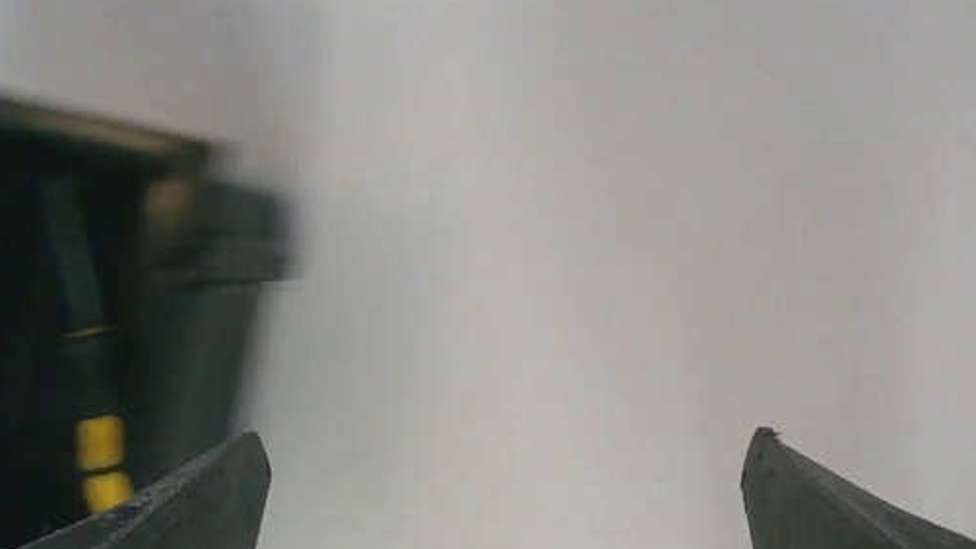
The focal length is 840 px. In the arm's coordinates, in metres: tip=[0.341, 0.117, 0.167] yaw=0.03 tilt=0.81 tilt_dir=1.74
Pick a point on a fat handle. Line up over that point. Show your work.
Fat handle: at (97, 447)
Going straight down, the gripper lands at: (569, 366)
Gap right in the picture: about -0.180 m
Gap up in the picture: about -0.033 m
Picture right, in the arm's axes = (cos(yaw), sin(yaw)) = (cos(0.03), sin(0.03)) = (1.000, 0.030)
Picture up, in the arm's axes = (-sin(yaw), cos(yaw)) = (-0.030, 1.000)
Move = gap right * picture right + gap up * picture up = -0.180 * (1.000, 0.030) + (-0.033) * (-0.030, 1.000) = (-0.179, -0.038) m
Target = tip + move = (0.341, 0.117) + (-0.179, -0.038) = (0.162, 0.079) m
Length of the move = sqrt((-0.179)^2 + (-0.038)^2) = 0.183 m
Lined up before moving (within 0.02 m)? 0.183 >= 0.02, so no
